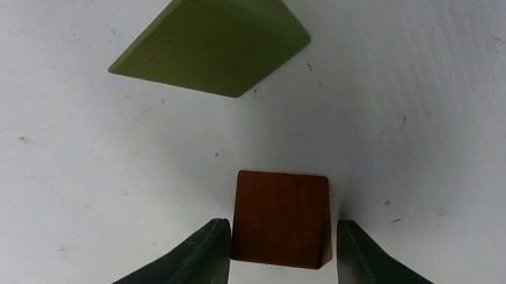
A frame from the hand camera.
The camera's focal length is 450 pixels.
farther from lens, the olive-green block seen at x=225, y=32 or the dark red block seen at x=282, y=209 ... the dark red block
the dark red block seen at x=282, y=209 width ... 31 mm
